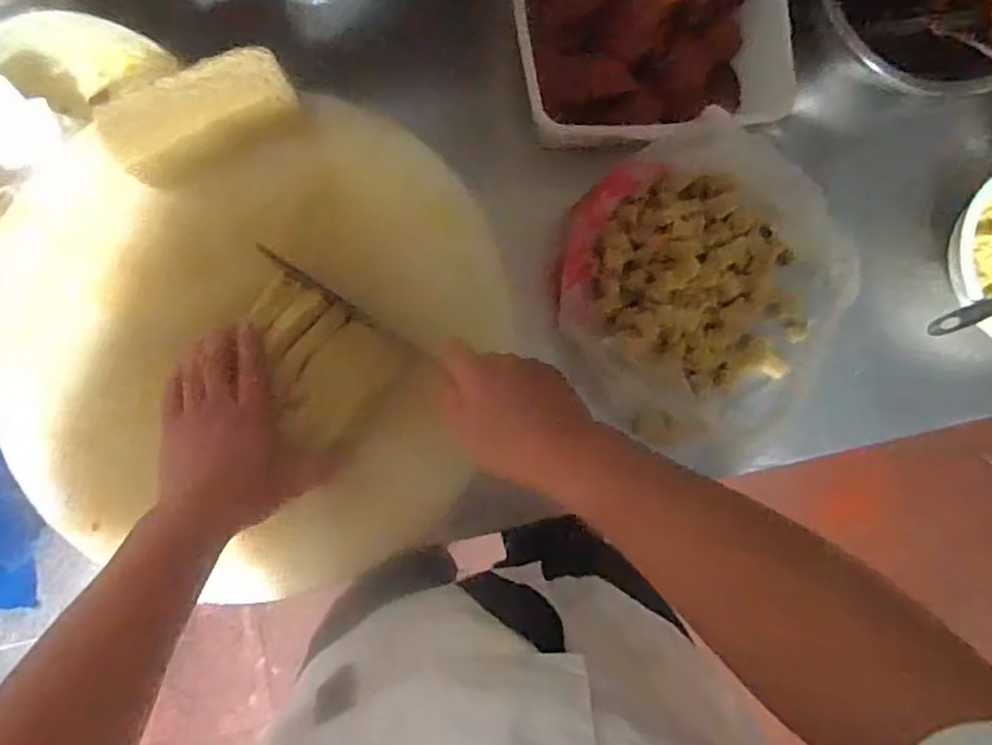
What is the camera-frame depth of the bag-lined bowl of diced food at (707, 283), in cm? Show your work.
Edge pixels: (587, 392), (815, 184)
True size parallel to the image plane ≈ 31.7 cm
Size in the image = √((815 - 587)² + (392 - 184)²) = 309 px
Focal length ≈ 670 px
Distance = focal length × true size / size in the image = 670 × 31.7 / 309 = 68.7 cm
